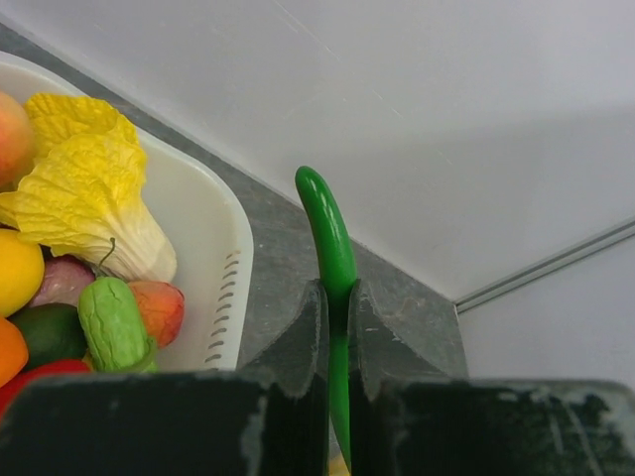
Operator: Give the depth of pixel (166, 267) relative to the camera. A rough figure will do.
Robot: Approximately 0.44 metres.
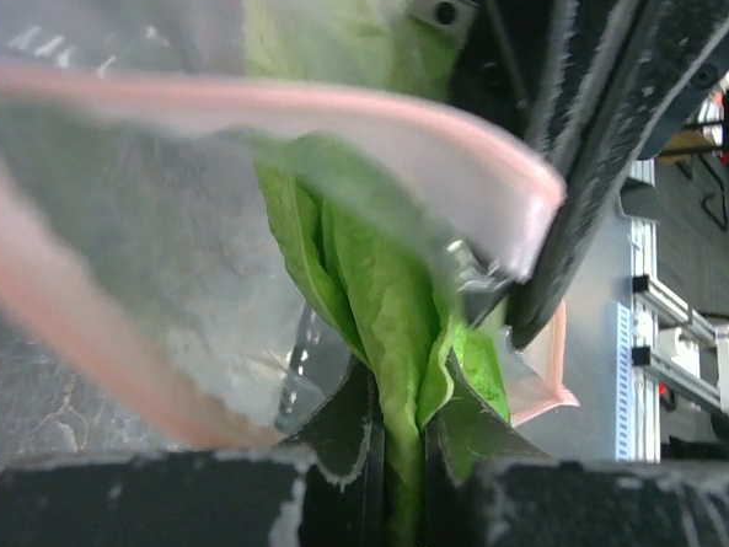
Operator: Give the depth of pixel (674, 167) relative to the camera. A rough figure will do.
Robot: Approximately 3.12 metres.
